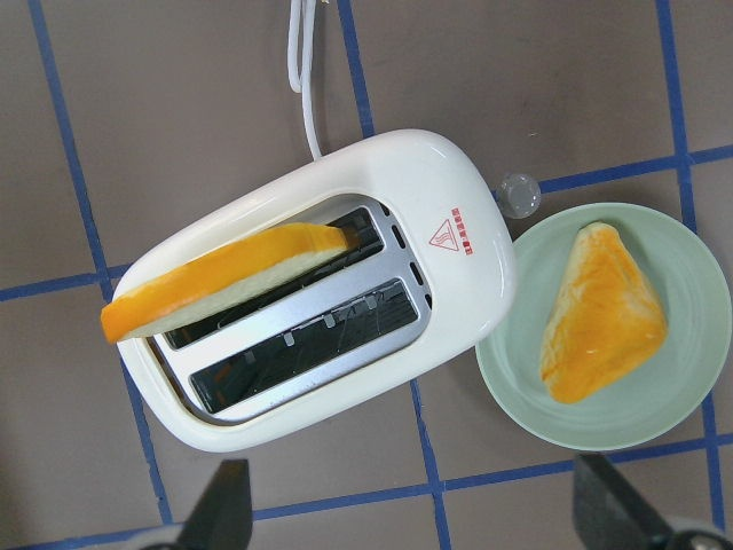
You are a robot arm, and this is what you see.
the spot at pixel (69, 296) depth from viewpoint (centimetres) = 46
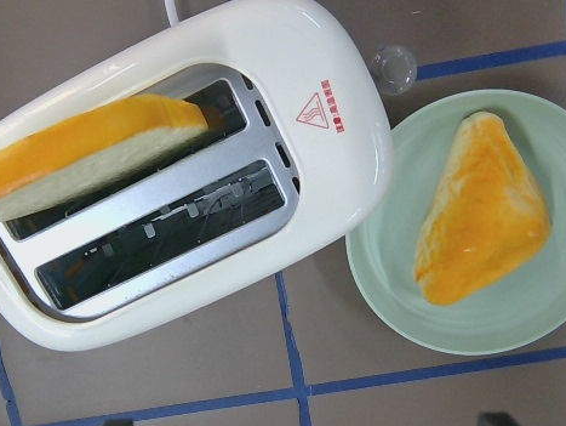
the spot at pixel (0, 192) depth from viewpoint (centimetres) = 20
